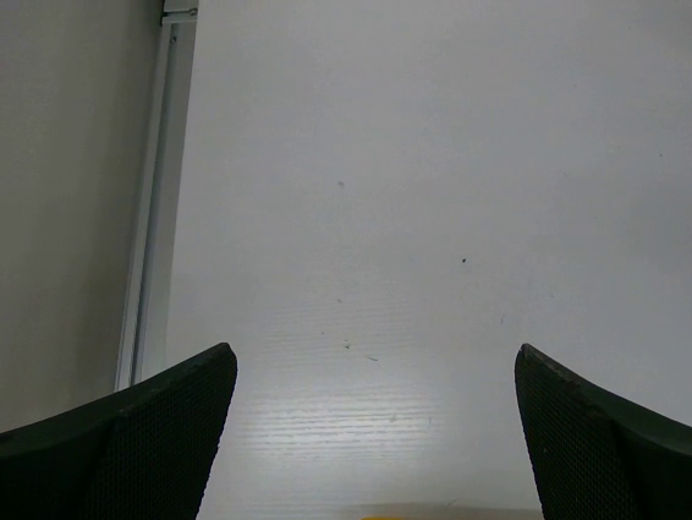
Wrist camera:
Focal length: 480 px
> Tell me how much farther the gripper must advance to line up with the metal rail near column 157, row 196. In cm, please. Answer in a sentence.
In the gripper's forward direction, the gap from the tips to the metal rail near column 157, row 196 measures 28.7 cm.
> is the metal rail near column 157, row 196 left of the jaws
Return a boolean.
true
